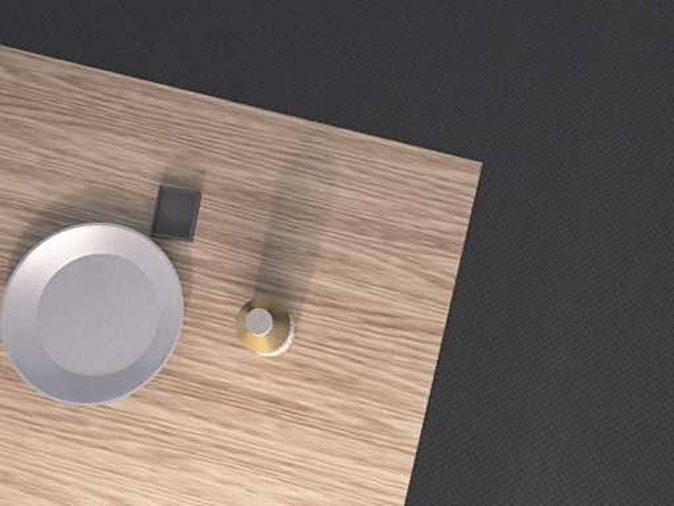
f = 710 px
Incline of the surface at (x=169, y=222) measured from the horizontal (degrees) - 0 deg
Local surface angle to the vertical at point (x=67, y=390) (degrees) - 55 deg
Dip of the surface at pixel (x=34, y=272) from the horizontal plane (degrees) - 32 deg
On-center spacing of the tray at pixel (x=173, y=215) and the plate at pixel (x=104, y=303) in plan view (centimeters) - 17.0 cm
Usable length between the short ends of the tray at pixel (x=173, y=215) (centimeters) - 6.4 cm
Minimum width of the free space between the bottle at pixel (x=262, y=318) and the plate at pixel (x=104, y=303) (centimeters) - 8.0 cm
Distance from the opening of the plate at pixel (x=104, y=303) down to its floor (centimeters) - 2.3 cm
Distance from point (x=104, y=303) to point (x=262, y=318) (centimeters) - 26.9 cm
